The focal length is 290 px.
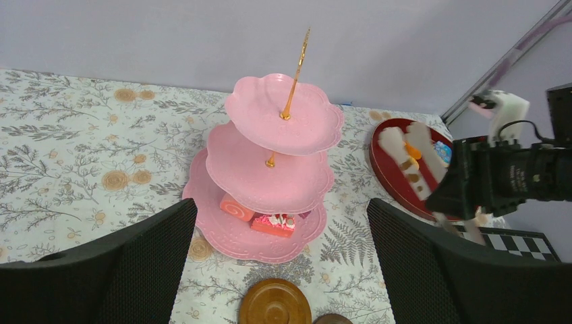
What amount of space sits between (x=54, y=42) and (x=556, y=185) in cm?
76.0

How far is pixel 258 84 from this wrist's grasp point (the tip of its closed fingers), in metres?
0.289

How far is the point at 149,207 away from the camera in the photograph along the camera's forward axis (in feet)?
1.531

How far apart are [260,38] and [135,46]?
23.9cm

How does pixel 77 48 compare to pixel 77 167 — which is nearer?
pixel 77 167

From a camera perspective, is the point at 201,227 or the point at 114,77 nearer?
the point at 201,227

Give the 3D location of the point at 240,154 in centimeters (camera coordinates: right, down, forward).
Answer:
(-7.2, -1.5, 44.3)

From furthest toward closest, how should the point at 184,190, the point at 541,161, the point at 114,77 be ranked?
1. the point at 114,77
2. the point at 184,190
3. the point at 541,161

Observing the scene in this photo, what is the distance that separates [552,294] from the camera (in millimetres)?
51

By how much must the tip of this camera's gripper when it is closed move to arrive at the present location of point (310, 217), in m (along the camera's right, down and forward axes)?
(0.045, 0.078, 0.388)

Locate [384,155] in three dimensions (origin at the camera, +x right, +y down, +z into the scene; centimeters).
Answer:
(23.6, -2.3, 70.7)

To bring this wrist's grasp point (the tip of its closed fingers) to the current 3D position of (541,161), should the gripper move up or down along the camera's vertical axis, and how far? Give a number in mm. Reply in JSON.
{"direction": "up", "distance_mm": 22}

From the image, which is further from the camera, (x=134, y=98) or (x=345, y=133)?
(x=345, y=133)

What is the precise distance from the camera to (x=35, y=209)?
1.361 ft

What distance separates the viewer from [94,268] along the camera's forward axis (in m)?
0.069

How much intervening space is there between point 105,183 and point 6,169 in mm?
136

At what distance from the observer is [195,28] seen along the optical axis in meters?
0.542

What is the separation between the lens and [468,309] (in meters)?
0.069

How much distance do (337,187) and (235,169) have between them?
0.263 metres

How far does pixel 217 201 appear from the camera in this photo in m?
0.496

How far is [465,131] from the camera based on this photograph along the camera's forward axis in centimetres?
88.4

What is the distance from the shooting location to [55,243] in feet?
1.308

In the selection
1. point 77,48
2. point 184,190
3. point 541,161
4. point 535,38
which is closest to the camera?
point 541,161

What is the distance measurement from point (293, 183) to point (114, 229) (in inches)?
10.91

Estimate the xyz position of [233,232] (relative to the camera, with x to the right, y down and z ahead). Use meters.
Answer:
(-0.090, 0.111, 0.477)

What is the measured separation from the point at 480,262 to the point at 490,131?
340mm

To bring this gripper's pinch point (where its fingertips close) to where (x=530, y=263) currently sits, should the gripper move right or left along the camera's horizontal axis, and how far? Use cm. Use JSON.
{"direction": "right", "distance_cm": 5.2}
